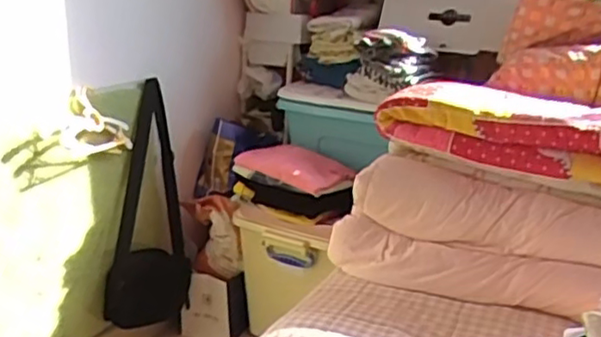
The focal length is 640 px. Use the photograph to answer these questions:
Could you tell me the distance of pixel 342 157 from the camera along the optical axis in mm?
1823

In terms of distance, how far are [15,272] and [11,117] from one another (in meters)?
0.356

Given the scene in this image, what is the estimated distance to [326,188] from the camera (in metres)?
1.604

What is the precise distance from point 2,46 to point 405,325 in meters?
1.055

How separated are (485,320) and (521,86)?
486 mm

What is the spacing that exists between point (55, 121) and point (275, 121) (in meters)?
0.752

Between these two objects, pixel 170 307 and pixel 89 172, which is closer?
pixel 89 172

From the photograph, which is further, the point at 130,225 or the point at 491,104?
the point at 130,225

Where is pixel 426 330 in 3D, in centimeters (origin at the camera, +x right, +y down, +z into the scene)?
(19.2, 24.6, 97.5)

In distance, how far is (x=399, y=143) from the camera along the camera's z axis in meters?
1.176

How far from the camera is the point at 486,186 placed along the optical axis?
3.644 ft

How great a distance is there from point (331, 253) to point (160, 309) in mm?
786

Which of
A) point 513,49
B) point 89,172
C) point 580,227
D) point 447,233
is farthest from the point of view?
point 89,172

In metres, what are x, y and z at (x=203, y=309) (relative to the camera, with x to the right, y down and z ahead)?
(-0.282, 0.412, 1.867)

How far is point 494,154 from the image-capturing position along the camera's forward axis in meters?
1.076

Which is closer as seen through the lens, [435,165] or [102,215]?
[435,165]

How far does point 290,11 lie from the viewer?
184.8 centimetres

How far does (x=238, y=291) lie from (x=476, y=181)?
95.4 cm

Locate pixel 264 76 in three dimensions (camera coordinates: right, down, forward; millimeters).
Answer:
(-111, -284, 1991)

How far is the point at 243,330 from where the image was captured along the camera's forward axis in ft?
6.187

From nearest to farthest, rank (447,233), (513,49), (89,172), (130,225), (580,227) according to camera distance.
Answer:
(580,227) → (447,233) → (513,49) → (89,172) → (130,225)

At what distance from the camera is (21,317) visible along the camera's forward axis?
1.471 m

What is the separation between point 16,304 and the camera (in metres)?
1.452
